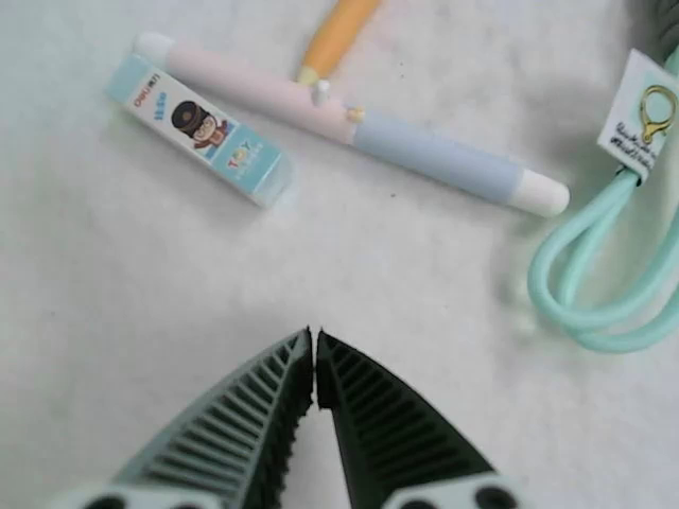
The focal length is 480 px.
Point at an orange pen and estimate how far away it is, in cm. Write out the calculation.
Position in the image: (333, 39)
Edge pixels: (320, 28), (348, 47)
Apparent size = sqrt((348 - 320)^2 + (47 - 28)^2) = 34 px
True size ≈ 1.2 cm
Distance from the camera = focal length * true size / apparent size = 480 * 1.2 / 34 = 16.9 cm
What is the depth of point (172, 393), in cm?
16.8
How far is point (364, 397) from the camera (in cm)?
10.5
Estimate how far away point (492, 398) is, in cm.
15.6
